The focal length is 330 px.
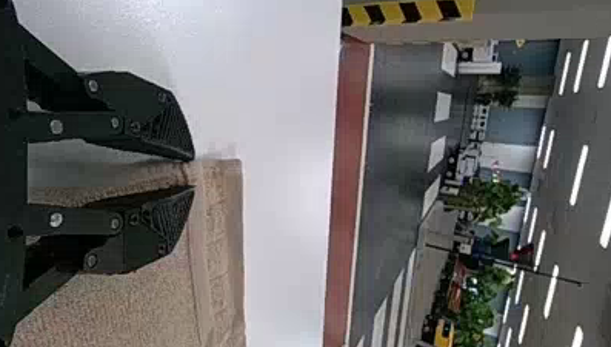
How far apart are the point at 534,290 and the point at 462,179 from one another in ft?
12.002

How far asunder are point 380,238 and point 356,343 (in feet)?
4.031

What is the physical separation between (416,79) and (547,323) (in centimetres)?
655.4

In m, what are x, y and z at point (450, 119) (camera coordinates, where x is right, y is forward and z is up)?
(3.411, 7.825, 1.272)

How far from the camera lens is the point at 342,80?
2.401 metres

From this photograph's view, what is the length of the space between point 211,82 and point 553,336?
8.817 m

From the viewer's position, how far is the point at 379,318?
4.581 meters

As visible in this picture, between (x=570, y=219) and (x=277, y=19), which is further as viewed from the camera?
(x=570, y=219)

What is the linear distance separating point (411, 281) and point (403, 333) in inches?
43.27

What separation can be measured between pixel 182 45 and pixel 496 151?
53.011ft

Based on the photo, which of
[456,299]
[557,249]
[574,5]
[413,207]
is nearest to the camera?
[574,5]

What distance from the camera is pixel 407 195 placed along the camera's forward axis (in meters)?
4.941

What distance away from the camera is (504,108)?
45.057 ft

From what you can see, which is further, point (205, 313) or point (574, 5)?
point (574, 5)

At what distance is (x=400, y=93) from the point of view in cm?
382.2

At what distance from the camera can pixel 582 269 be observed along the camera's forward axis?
5.748 m

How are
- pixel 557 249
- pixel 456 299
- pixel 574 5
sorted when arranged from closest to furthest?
pixel 574 5, pixel 557 249, pixel 456 299

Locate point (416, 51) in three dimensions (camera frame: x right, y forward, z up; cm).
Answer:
(137.9, 412.7, 151.6)

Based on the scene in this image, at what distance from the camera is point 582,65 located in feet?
26.988

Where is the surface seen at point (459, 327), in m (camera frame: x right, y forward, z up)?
(4.297, 9.233, -4.303)

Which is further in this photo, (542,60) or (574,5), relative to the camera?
(542,60)

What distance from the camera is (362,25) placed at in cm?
189.8

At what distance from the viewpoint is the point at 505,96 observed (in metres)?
13.061
